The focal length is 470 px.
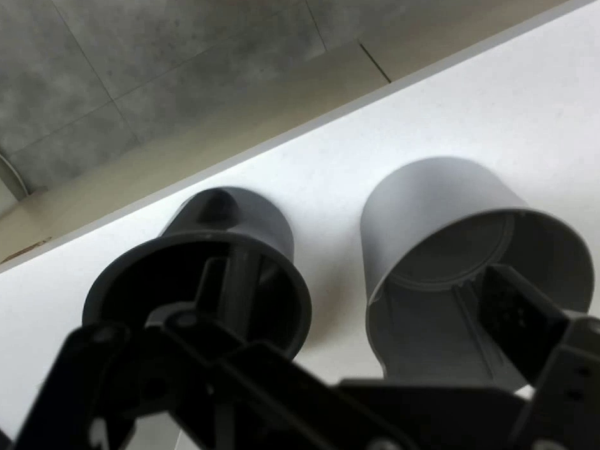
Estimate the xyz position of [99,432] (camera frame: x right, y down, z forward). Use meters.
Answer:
(-0.035, 0.036, 0.079)

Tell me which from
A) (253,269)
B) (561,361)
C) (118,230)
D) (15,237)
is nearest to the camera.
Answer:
(561,361)

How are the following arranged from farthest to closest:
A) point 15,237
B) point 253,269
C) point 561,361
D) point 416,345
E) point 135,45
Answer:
point 135,45 → point 15,237 → point 416,345 → point 253,269 → point 561,361

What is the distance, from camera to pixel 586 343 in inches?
4.48

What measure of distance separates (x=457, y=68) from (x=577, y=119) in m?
0.12

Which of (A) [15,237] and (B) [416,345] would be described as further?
(A) [15,237]

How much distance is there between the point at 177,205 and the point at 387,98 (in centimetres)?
23.5

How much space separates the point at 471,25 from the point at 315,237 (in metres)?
0.34

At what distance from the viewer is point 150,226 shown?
502 mm

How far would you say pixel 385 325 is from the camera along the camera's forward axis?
41.0 centimetres

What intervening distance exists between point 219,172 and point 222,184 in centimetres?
1.2

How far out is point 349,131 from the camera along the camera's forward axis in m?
0.45

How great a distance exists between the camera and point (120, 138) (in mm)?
1377

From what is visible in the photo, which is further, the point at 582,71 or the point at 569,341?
the point at 582,71

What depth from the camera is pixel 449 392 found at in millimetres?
97

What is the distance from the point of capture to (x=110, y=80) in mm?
1298

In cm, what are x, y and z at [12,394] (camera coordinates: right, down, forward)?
(-40.0, 23.6, 62.6)

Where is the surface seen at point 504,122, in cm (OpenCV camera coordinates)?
(18.4, -9.2, 43.7)

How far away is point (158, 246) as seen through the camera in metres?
0.32

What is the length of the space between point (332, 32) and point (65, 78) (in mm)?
760

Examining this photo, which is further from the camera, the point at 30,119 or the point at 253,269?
the point at 30,119

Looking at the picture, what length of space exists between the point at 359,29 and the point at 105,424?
1266 mm

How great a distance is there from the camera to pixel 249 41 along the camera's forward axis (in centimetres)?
124.1
